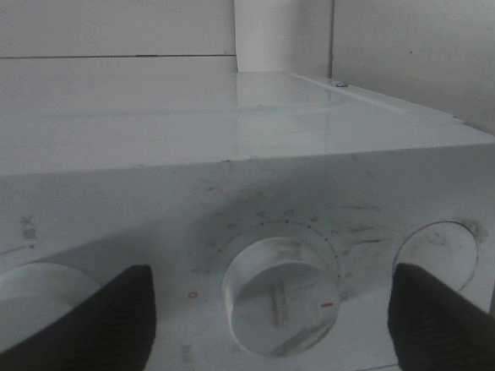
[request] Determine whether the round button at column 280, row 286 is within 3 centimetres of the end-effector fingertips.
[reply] Yes.
